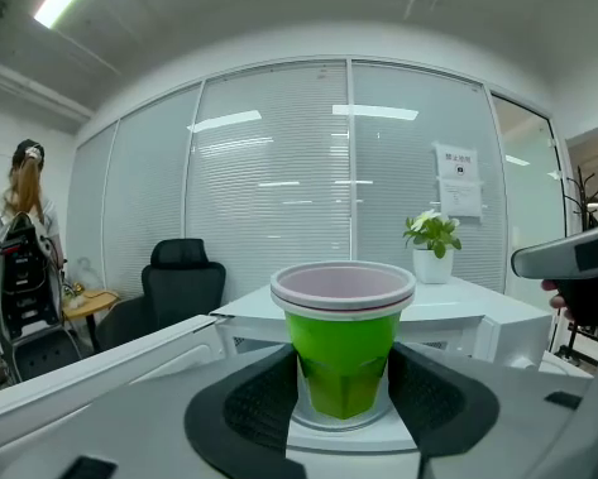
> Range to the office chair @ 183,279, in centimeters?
109.2 centimeters
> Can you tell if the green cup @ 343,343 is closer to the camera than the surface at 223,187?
yes
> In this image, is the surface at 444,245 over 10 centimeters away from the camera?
yes
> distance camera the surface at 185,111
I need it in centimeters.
131.6 centimeters
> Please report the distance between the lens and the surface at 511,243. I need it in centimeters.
83.7 centimeters
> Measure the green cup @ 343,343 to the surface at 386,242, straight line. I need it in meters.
1.072 meters
